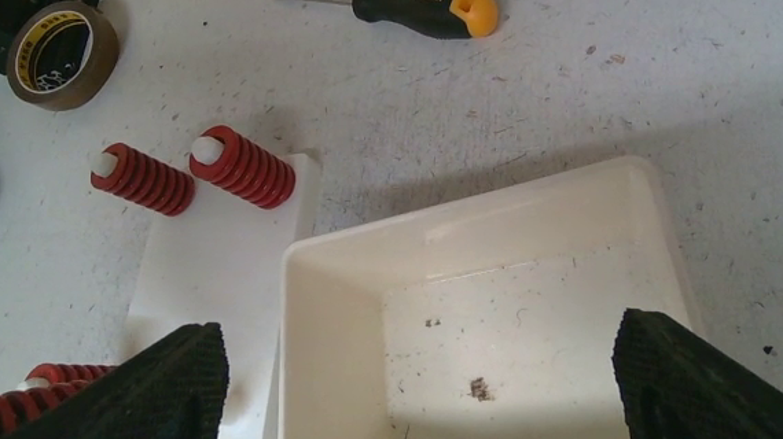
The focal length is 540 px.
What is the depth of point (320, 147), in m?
0.325
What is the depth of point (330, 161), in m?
0.318
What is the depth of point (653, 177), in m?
0.169
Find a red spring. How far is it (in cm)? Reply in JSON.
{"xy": [249, 172], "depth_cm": 27.7}
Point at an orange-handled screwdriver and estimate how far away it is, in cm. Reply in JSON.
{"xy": [434, 10], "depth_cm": 29.2}
